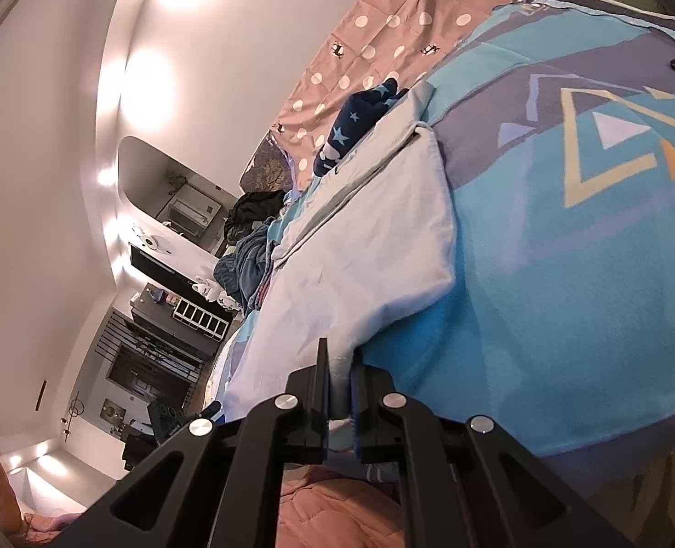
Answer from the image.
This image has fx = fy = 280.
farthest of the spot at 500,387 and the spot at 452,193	The spot at 452,193.
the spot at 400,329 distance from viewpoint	160mm.
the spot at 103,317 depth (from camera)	3747mm.
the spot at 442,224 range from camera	181mm.
